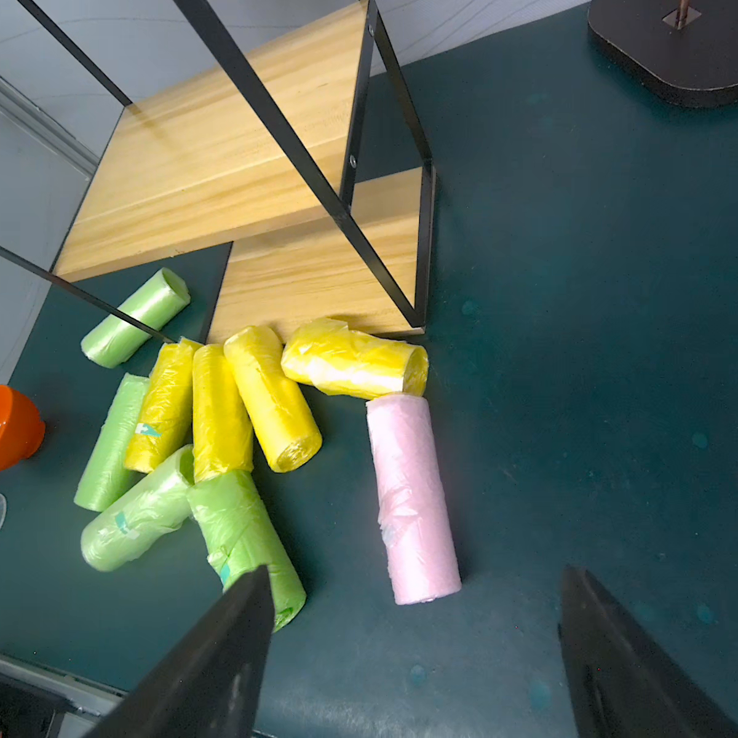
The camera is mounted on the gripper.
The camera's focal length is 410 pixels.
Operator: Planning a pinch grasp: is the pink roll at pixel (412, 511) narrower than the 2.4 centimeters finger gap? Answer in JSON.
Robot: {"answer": false}
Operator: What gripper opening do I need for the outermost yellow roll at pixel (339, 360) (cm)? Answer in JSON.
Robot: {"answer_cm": 5.4}
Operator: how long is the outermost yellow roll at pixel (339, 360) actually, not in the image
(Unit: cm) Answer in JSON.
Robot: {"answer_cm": 13.7}
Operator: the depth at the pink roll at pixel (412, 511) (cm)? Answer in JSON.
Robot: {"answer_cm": 30.1}
